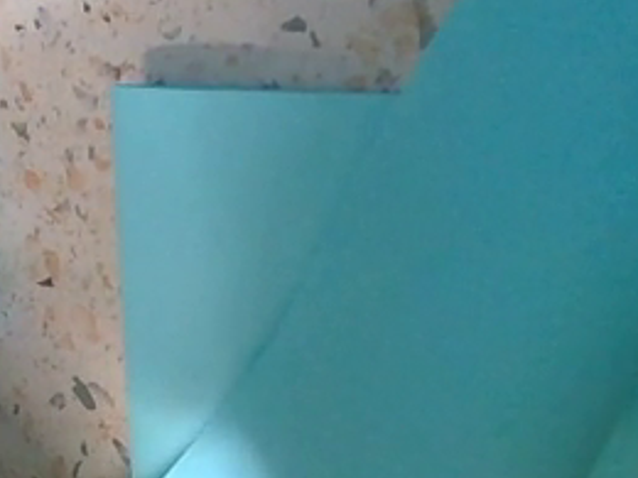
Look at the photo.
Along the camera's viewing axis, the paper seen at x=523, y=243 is 8.1 cm out.
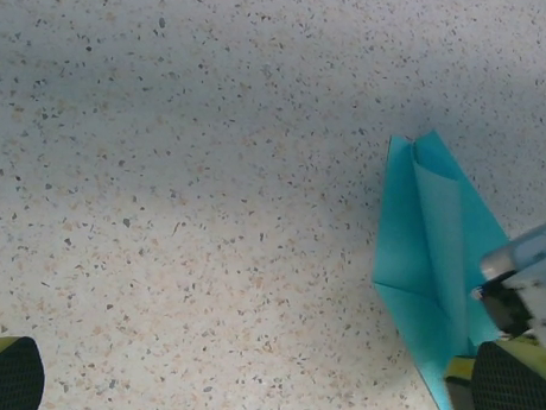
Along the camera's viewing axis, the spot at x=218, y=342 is 23.7 cm out.
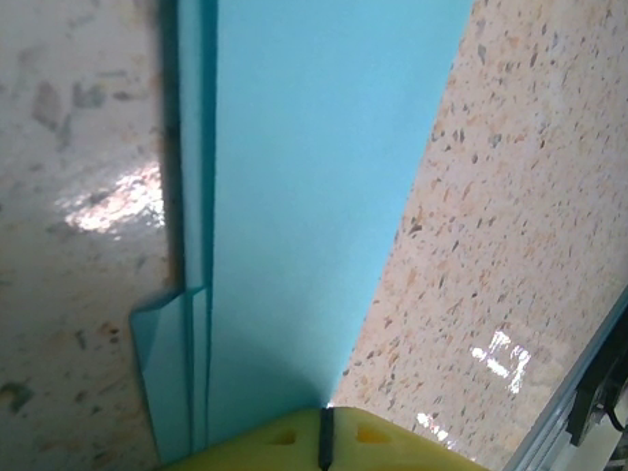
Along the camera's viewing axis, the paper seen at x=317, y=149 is 6.8 cm out.
